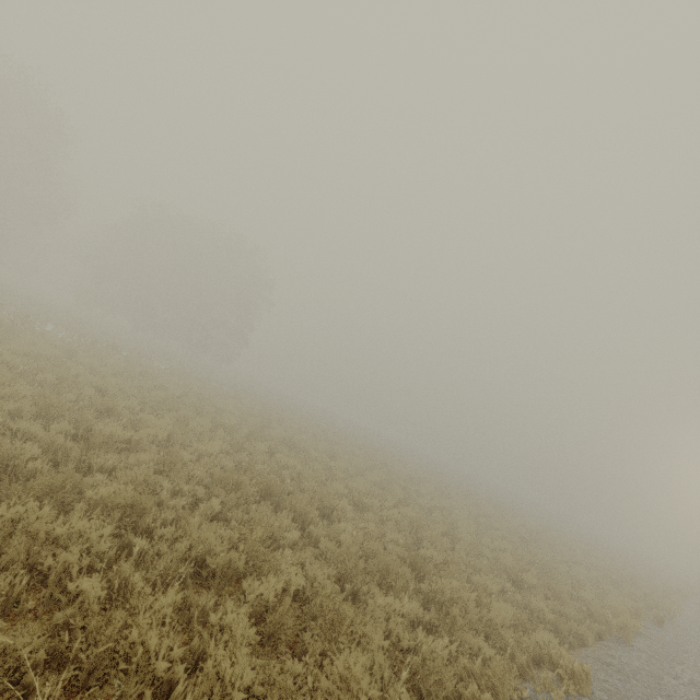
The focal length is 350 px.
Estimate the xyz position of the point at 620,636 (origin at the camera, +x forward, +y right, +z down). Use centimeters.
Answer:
(854, 660, 698)

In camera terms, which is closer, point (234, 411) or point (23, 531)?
point (23, 531)

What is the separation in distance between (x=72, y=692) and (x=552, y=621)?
9.03 m

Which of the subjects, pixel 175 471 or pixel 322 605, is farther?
pixel 175 471

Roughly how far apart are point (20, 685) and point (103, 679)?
0.55m

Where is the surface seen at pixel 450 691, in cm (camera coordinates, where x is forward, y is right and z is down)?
(434, 124, 424)

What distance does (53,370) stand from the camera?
10938mm

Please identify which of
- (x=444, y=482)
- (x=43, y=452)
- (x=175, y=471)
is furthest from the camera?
(x=444, y=482)

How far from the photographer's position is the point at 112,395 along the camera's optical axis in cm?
1067

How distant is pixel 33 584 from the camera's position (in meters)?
3.68

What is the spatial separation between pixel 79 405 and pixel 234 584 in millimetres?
6957

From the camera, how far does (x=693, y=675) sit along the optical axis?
7.71m

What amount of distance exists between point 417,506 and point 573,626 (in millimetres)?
6368

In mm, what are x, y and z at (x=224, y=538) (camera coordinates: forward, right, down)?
(5664, -2027, 3053)

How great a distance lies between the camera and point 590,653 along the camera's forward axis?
7.18 metres

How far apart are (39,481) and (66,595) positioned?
1.43 metres

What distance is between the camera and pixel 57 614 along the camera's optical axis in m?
3.30

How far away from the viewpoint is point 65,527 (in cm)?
392

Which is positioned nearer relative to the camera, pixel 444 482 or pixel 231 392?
pixel 231 392

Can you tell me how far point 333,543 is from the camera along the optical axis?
697cm

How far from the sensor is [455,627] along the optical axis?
18.4 ft

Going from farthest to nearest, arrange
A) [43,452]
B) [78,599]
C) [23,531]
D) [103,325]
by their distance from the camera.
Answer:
[103,325] > [43,452] > [23,531] > [78,599]

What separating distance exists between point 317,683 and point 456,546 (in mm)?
8849
